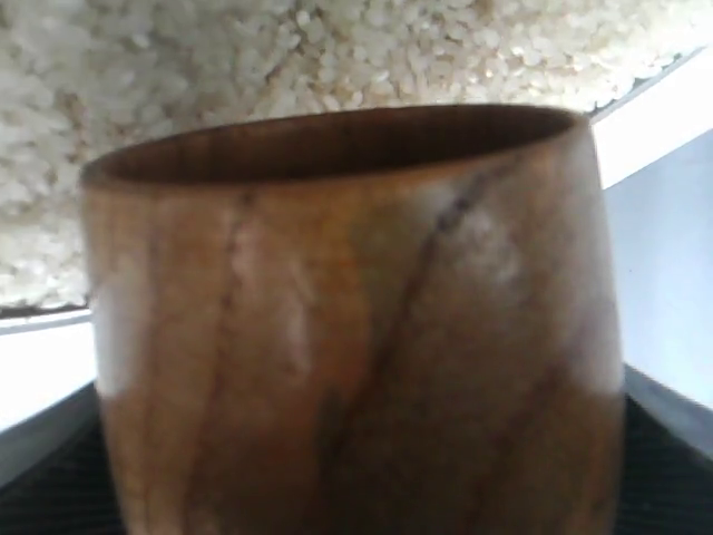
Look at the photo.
Which has more distance from the camera: pixel (x=648, y=181) or pixel (x=665, y=474)?
A: pixel (x=648, y=181) B: pixel (x=665, y=474)
A
Which has more distance from the camera: the wooden cup at pixel (x=358, y=333) or pixel (x=695, y=328)?
A: the wooden cup at pixel (x=358, y=333) B: pixel (x=695, y=328)
B
Which has more distance from the camera: pixel (x=707, y=83) or pixel (x=435, y=387)?
A: pixel (x=707, y=83) B: pixel (x=435, y=387)
A
depth from camera for pixel (x=655, y=450)
A: 77 millimeters B: 44 millimeters
A
Pixel (x=299, y=457) — depth?
A: 606 millimeters B: 62 millimeters C: 283 millimeters D: 132 millimeters
B
